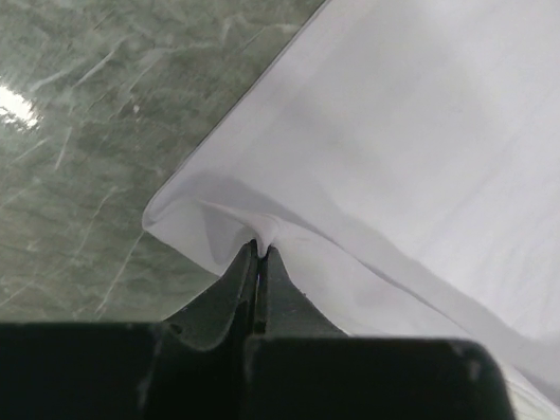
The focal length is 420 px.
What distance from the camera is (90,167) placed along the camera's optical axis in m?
0.181

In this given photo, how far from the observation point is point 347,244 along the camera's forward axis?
0.254 meters

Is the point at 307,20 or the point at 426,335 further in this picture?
the point at 307,20

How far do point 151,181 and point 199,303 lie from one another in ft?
0.379

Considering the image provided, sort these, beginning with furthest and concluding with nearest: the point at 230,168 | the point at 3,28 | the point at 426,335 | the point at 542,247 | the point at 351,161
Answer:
the point at 542,247 > the point at 351,161 > the point at 230,168 > the point at 3,28 > the point at 426,335

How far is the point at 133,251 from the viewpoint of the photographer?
20.7 cm

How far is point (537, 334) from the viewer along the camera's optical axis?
398 mm

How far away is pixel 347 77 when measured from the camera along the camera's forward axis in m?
0.205

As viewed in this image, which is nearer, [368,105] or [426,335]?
[426,335]

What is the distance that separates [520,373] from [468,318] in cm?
13.6

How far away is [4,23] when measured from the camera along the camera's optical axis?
0.483 ft

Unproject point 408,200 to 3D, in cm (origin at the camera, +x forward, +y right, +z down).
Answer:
(25.7, 7.9, -0.6)

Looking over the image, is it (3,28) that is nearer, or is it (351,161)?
(3,28)

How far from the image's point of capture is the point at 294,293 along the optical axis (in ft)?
0.322

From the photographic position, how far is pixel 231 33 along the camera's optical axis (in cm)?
17.6

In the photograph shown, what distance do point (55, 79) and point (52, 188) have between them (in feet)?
0.155

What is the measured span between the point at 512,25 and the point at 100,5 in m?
0.211

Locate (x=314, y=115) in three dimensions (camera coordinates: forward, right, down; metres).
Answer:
(0.208, 0.018, -0.047)

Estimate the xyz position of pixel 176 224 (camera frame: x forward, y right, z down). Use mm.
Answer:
(208, -52, 7)

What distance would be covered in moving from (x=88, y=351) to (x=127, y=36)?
160 millimetres

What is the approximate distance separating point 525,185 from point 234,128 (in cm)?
21.9

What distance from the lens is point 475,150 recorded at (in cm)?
25.9

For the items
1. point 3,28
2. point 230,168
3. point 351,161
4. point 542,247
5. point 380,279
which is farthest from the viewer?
point 542,247
